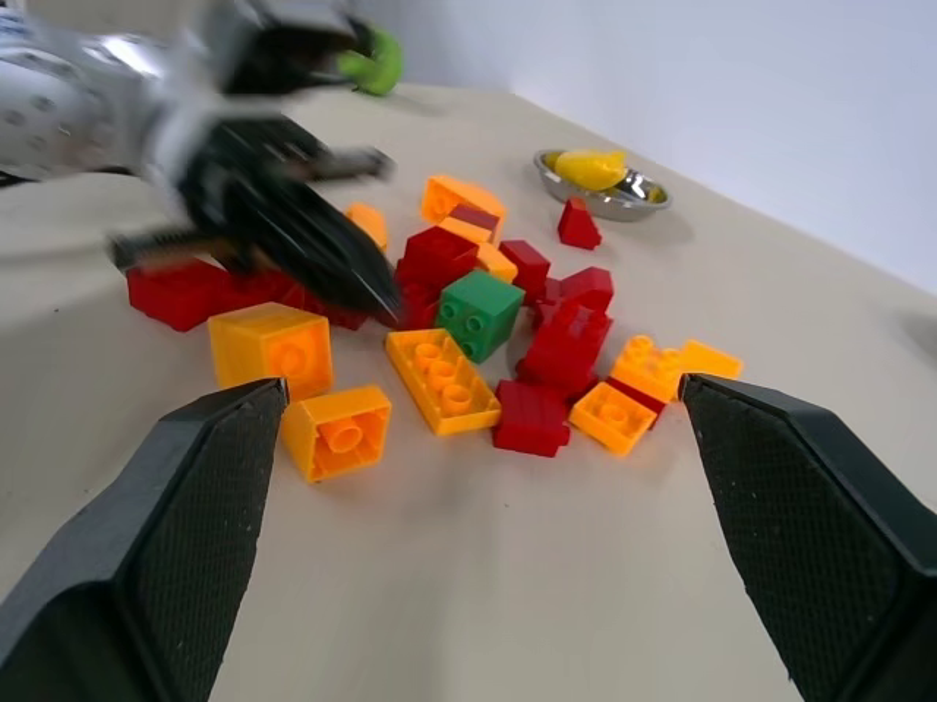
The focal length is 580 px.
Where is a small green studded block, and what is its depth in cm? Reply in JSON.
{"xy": [479, 306], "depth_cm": 29.1}
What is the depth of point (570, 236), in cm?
46.9
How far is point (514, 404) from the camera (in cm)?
26.1
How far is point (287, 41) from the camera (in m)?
0.207
